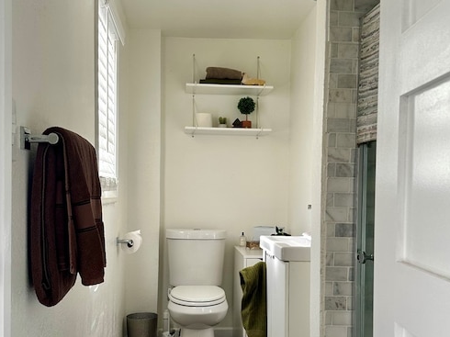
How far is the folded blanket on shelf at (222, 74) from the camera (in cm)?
357.8
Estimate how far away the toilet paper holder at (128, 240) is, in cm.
308.8
